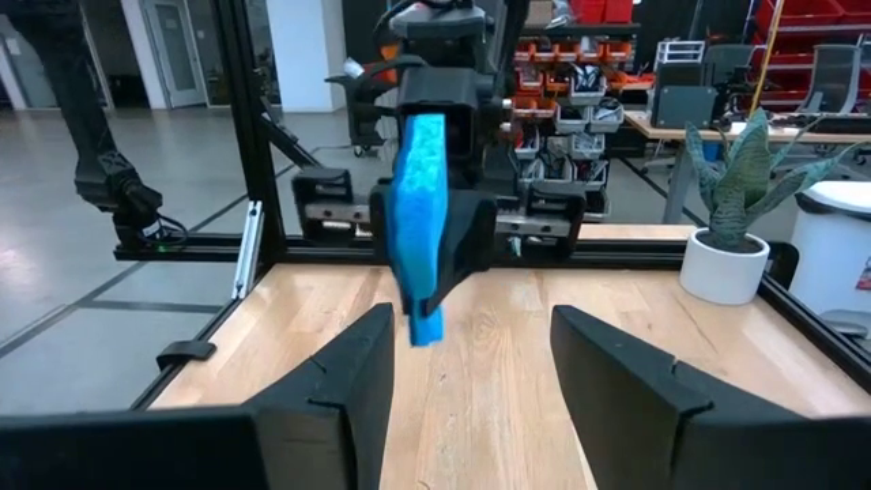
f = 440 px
To line up with the blue sponge seen at (x=418, y=198), the gripper must shift left.
In the end effector frame, the vertical misalignment between the approach axis and the blue sponge seen at (x=418, y=198) is 0.015 m up.
In the pointing direction, the distance still to close between the jaws and the blue sponge seen at (x=418, y=198) is 0.065 m.
